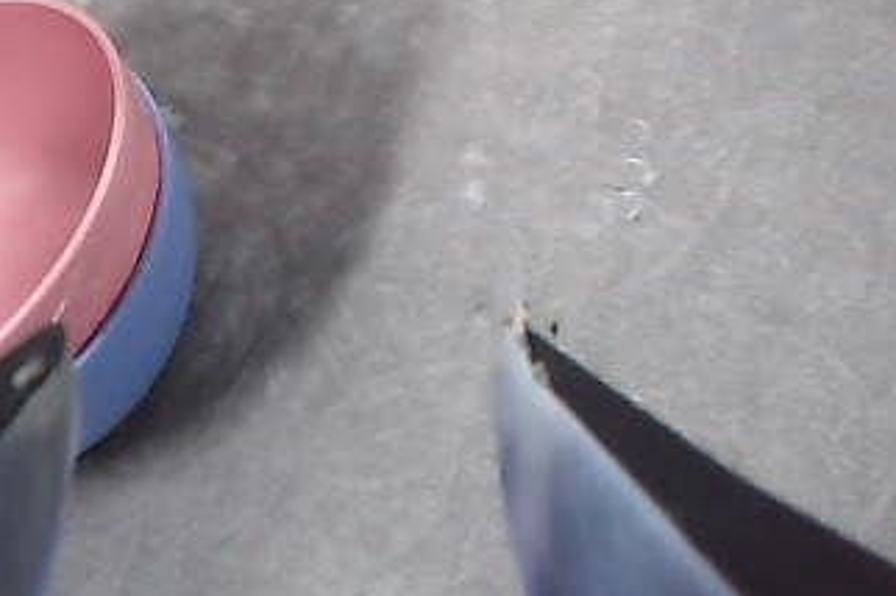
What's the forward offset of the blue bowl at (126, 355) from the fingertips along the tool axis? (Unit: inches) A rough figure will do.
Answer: 7 inches
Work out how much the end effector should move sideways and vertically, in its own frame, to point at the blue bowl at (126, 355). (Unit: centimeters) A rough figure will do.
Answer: left 4 centimeters; down 11 centimeters
